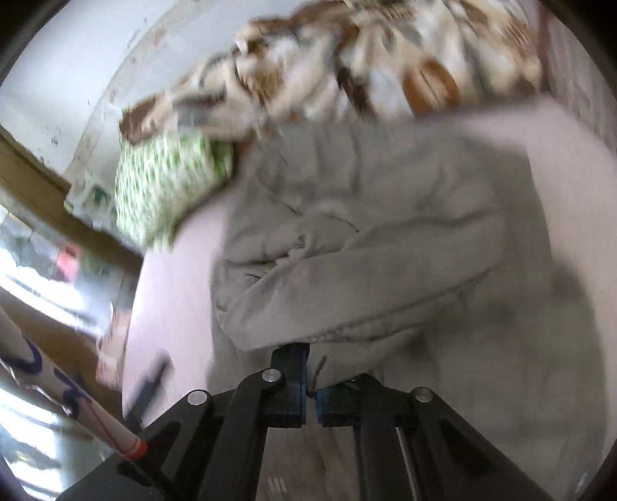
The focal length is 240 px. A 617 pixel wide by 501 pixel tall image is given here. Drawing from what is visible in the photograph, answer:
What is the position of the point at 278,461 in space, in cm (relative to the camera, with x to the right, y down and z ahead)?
(-3.0, 22.5, 20.0)

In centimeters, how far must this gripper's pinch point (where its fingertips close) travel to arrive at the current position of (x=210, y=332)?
33.5

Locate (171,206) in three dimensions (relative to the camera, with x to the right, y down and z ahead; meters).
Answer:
(-0.349, -0.153, 0.537)

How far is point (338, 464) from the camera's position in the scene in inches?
6.87

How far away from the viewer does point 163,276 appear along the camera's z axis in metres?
0.600

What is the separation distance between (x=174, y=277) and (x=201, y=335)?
0.769 ft

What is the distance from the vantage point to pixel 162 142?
43.6 centimetres

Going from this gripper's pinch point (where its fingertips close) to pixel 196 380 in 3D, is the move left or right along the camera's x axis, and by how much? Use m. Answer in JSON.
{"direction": "left", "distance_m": 0.200}

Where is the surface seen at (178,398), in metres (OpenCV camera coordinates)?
(-0.251, 0.266, 0.365)

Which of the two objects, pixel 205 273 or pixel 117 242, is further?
pixel 117 242

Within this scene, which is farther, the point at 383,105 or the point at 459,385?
the point at 383,105

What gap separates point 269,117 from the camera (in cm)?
40.7

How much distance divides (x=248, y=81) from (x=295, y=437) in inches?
24.33

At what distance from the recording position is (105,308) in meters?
0.815

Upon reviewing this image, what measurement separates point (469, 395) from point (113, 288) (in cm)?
130.4

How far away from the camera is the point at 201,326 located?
1.378ft

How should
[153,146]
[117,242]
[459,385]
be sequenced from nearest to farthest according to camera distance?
[459,385]
[153,146]
[117,242]

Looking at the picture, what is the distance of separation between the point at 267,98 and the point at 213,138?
145mm

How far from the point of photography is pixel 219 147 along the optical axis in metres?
0.457

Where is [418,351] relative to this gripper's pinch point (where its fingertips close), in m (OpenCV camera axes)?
(0.111, 0.050, 0.075)

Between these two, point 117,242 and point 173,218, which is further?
point 117,242

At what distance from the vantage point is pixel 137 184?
0.507 metres

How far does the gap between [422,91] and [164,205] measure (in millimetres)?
649

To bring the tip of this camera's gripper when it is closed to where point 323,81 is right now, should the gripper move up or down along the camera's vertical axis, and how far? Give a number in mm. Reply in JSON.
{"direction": "up", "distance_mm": 392}

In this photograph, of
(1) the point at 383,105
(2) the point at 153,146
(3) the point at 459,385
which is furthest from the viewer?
(2) the point at 153,146

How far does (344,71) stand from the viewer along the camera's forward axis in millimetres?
336

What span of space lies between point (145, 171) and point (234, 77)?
323 mm
